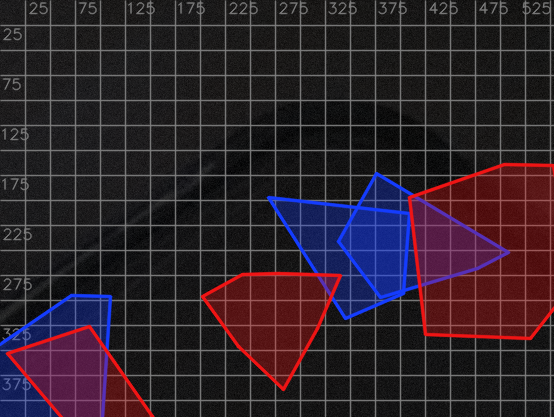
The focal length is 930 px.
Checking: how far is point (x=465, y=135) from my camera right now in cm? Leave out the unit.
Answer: 21.7
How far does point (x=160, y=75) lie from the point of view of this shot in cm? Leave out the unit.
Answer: 21.5
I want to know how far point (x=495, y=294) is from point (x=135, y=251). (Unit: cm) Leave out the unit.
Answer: 7.5
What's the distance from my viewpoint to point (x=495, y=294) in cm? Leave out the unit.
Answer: 19.7
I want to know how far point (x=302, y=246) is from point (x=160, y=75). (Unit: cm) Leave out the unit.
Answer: 5.3
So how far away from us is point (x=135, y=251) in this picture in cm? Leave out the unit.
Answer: 19.1
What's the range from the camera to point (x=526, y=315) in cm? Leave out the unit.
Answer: 19.6
